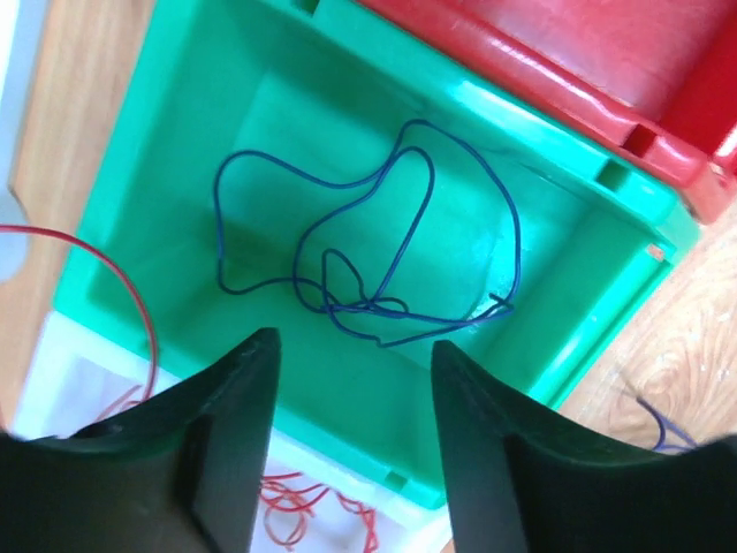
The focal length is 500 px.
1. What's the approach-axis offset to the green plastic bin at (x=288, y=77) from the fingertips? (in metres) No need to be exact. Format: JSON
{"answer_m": 0.11}
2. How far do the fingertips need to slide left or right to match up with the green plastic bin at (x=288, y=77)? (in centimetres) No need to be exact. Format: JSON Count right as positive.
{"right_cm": -3}
